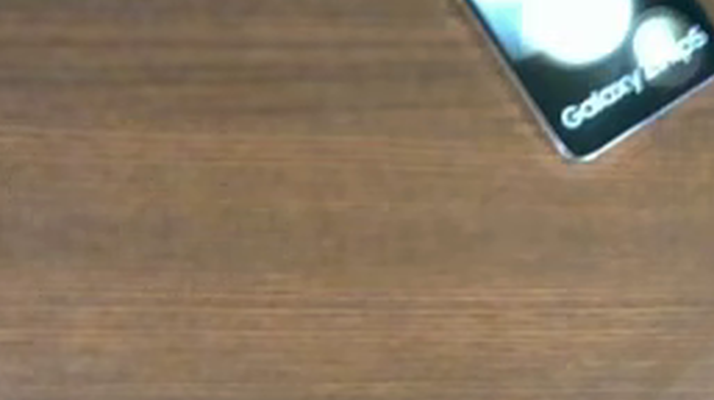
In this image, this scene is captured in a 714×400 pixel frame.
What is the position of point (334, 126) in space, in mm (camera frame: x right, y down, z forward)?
(-6, -24, 305)

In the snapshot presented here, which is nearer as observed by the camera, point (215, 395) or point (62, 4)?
point (215, 395)

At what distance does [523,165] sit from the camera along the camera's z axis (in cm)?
30.1

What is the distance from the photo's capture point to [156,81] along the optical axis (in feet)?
1.01

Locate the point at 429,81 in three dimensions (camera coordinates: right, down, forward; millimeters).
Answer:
(25, -39, 307)

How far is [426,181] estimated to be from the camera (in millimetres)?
302

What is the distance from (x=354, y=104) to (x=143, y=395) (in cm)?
11.2

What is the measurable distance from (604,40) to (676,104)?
34 millimetres

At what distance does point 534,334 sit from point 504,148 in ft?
0.21

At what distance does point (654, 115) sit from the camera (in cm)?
29.6

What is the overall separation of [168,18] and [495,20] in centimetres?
10.4

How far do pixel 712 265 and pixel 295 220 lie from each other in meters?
0.14

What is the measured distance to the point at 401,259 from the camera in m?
0.30

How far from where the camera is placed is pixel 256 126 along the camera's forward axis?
1.005ft

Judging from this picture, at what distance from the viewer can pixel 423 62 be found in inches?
12.12

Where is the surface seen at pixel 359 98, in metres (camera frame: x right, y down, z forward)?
(0.002, -0.033, 0.307)

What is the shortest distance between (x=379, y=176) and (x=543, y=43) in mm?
70

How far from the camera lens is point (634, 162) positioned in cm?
30.0

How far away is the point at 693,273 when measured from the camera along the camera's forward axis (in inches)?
11.56
